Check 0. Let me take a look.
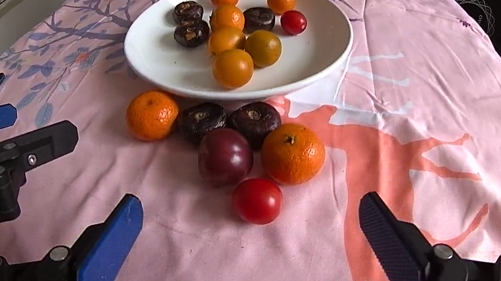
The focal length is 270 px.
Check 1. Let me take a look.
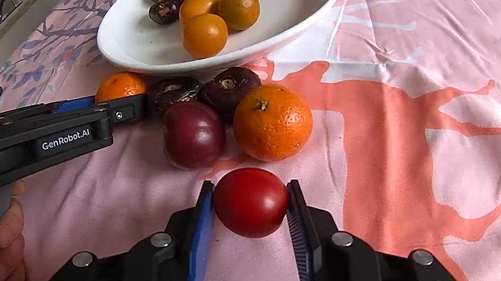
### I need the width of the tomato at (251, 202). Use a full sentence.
The width of the tomato at (251, 202) is 1.2 in.

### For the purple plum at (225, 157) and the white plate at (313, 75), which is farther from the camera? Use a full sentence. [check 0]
Of the purple plum at (225, 157) and the white plate at (313, 75), the more remote from the camera is the white plate.

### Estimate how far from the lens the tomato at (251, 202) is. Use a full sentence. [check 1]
The depth of the tomato at (251, 202) is 4.1 in.

